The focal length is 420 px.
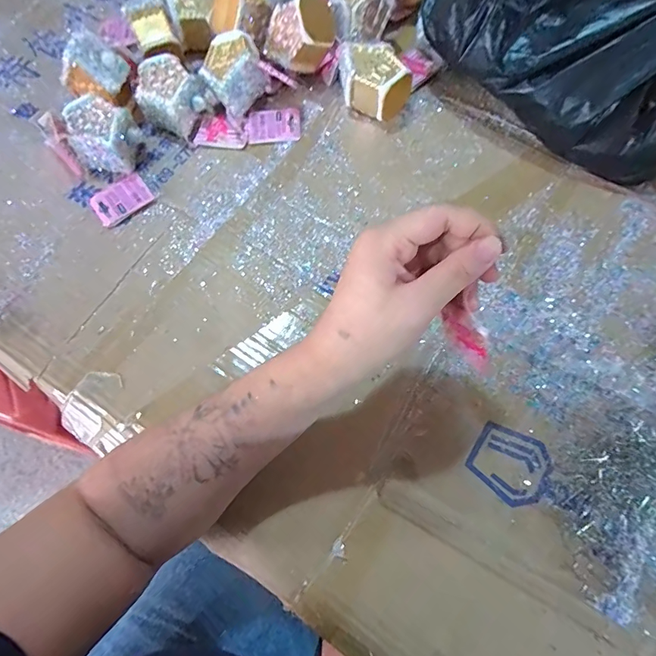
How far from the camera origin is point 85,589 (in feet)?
0.867

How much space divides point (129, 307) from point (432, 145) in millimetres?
365

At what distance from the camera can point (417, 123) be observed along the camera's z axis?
1.593ft

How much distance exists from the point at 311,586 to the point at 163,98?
1.656 ft

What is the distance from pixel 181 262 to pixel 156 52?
0.874 feet

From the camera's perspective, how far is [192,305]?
407 millimetres

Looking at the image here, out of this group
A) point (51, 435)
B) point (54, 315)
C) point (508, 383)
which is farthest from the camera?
point (51, 435)

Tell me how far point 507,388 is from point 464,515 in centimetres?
11.2

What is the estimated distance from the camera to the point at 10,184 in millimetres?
483

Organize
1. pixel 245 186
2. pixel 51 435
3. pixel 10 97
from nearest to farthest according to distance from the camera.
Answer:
1. pixel 245 186
2. pixel 10 97
3. pixel 51 435

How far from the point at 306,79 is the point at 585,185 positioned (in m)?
0.343

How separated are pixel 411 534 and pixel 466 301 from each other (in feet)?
0.636

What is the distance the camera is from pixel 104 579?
0.275 m

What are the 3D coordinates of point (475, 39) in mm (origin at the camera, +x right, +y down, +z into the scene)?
(144, -282, 414)

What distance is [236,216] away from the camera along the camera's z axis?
45.1 cm

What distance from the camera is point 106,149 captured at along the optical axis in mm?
447

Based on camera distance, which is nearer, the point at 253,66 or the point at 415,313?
the point at 415,313

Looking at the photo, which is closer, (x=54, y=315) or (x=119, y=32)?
(x=54, y=315)

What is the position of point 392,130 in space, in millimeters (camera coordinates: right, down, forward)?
(73, -225, 484)

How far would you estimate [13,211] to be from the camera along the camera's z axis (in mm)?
470

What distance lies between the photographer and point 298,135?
49.3 cm

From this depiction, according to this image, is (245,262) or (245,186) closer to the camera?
(245,262)

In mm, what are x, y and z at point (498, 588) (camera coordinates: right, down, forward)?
(126, 193, 314)
